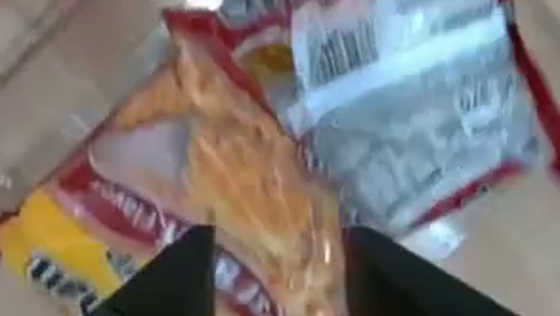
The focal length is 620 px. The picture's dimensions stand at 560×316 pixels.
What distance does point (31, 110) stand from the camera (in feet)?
0.725

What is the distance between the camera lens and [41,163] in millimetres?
222

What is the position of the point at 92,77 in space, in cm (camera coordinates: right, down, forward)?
(-7.0, -3.0, 22.6)

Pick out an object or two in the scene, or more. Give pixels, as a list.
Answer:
- red-and-yellow noodle packet (255, 240)

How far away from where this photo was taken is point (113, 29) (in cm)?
22.8

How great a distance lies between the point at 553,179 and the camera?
0.860 feet

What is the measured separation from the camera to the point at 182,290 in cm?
7.8

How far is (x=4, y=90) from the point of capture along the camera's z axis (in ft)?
0.719

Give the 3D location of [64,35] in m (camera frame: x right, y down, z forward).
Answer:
(-0.080, -0.046, 0.224)

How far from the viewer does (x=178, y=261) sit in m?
0.087

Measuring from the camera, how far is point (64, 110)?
224 millimetres
